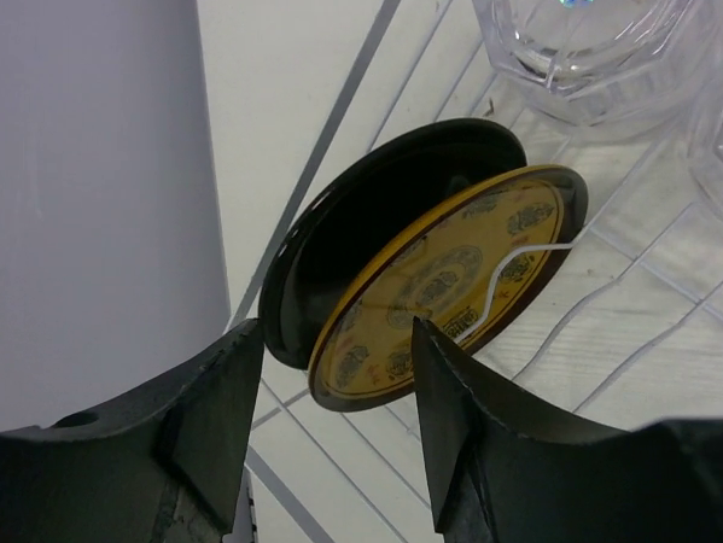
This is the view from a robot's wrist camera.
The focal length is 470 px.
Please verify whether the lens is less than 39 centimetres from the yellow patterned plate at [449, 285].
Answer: yes
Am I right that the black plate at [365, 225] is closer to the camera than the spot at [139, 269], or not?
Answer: yes
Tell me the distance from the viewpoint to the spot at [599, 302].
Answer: approximately 25.1 centimetres
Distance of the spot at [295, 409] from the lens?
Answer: approximately 39.3 centimetres
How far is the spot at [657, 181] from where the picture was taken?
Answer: approximately 22.7 centimetres
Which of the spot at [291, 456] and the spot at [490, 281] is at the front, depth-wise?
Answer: the spot at [490, 281]
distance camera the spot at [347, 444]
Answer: approximately 36.9 centimetres
